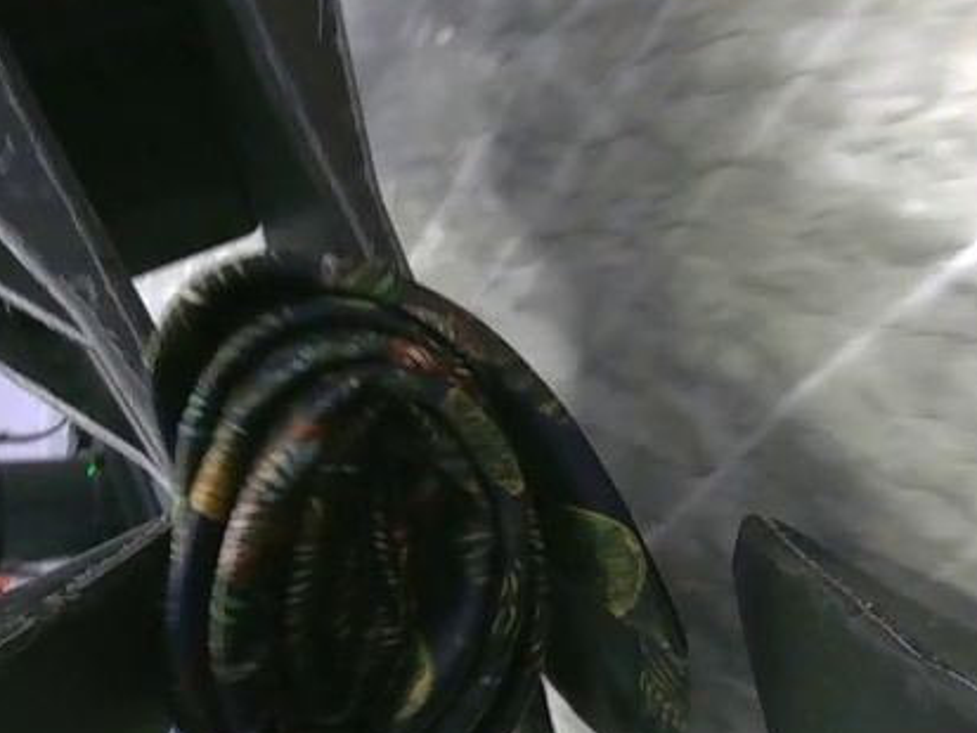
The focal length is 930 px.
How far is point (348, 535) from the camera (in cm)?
11.2
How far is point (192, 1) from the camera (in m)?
0.160
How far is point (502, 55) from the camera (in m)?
0.213
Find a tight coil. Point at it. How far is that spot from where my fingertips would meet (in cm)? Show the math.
Where the fingertips would meet: pixel (466, 536), depth ~ 14.9 cm
Tight coil: pixel (405, 542), depth ~ 11.6 cm
Forward = object depth - fingertip depth = 11.6 - 14.9 = -3.3 cm
Right of the fingertips ~ -0.6 cm
Down from the fingertips ~ -0.3 cm
Total distance = sqrt(forward**2 + right**2 + down**2) = sqrt((-3.3)**2 + (-0.6)**2 + (-0.3)**2) = 3.4 cm
